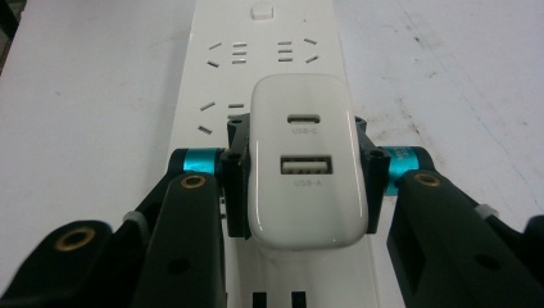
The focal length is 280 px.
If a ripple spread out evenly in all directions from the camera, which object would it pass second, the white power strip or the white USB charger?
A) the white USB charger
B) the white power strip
B)
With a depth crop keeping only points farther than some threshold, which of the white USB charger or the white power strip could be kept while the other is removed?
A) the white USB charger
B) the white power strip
B)
